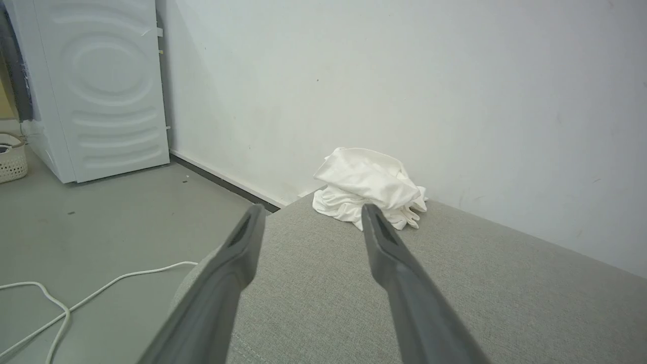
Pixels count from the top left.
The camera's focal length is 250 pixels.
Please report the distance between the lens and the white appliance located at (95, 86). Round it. 103 centimeters.
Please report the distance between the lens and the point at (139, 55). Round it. 112 centimeters.
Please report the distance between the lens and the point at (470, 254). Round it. 37 centimeters.
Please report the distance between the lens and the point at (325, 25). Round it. 75 centimeters.
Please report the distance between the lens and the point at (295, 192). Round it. 103 centimeters.
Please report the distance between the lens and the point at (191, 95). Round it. 124 centimeters.
